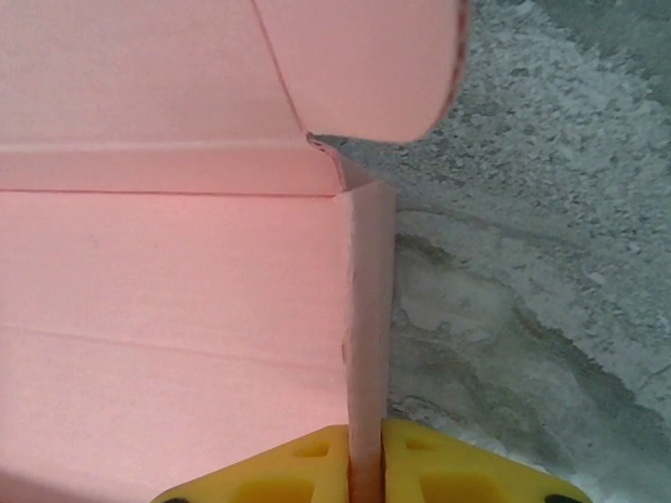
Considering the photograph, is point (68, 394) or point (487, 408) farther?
point (68, 394)

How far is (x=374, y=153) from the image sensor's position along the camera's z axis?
11.4 cm

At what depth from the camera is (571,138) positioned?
99mm

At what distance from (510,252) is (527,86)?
0.115 ft

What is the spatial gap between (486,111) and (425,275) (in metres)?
0.04

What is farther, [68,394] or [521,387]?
[68,394]

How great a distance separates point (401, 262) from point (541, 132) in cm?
4.1

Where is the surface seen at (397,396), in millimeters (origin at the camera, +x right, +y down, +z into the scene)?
(15, 35, 116)

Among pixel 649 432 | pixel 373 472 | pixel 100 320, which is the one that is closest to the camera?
pixel 373 472

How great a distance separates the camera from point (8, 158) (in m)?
0.11

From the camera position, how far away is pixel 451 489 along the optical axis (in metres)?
0.07

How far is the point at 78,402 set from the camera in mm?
138

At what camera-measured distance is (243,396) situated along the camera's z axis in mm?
120

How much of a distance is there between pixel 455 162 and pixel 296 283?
0.148 feet

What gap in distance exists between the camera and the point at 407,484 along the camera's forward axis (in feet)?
0.22

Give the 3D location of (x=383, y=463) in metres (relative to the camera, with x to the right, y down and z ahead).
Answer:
(0.008, 0.035, 0.080)

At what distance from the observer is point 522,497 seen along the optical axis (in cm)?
6.2

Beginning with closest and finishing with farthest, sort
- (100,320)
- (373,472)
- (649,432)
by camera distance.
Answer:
(373,472) < (649,432) < (100,320)

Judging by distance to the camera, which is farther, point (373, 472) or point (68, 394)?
point (68, 394)

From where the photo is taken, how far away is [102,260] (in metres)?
0.13

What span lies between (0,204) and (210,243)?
6.6 cm

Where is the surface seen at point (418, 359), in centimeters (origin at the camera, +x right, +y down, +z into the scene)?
(2.0, 2.5, 11.3)

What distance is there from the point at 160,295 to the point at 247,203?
3.4 centimetres
